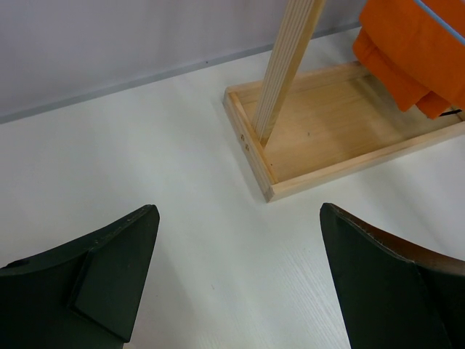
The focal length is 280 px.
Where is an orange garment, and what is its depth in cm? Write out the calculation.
Position in the image: (402, 45)
Edges: (383, 82), (446, 29)
Size in the image = √((446 - 383)² + (82 - 29)²) = 82 px
True size ≈ 14.1 cm
Depth = focal length × true size / size in the image = 280 × 14.1 / 82 = 48.1 cm
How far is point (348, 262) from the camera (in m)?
0.111
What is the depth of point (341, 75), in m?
0.658
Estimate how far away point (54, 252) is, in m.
0.085
